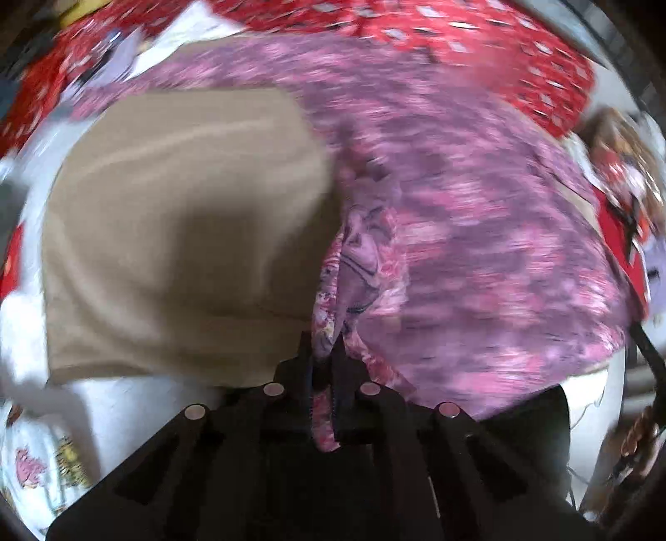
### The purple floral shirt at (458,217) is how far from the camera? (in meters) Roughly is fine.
about 0.20m

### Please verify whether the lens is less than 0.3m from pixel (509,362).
yes

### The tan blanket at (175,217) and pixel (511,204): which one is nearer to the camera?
the tan blanket at (175,217)

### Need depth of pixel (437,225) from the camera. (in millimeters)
about 190mm

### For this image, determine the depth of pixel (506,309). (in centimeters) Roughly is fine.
about 17cm

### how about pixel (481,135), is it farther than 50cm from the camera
no

